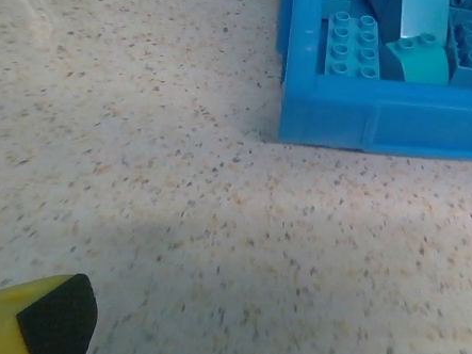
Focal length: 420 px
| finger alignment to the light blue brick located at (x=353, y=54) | 3.4 cm right; 1.0 cm up |
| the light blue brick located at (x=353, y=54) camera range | 24.4 cm |
